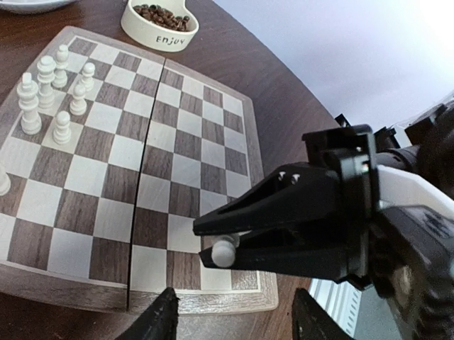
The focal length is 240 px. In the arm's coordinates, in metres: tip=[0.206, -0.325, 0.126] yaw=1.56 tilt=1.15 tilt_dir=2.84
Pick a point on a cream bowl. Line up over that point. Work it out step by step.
Cream bowl: pixel (152, 35)
Spot straight below the gripper: (169, 308)
Offset right in the picture ≈ -0.100 m
Offset up in the picture ≈ 0.324 m
Picture right, in the arm's axes = (cos(yaw), sin(yaw)) = (cos(1.56), sin(1.56)) = (0.011, 1.000)
Picture up, in the arm's axes = (-sin(yaw), cos(yaw)) = (-1.000, 0.011)
Move = offset right * picture right + offset up * picture up = -0.100 * (0.011, 1.000) + 0.324 * (-1.000, 0.011) = (-0.325, -0.096) m
Goal = tip + move = (0.206, -0.325) + (-0.325, -0.096) = (-0.119, -0.421) m
Distance to move = sqrt((-0.325)^2 + (-0.096)^2) = 0.339 m
Lined up already (within 0.02 m)? 0.339 >= 0.02, so no
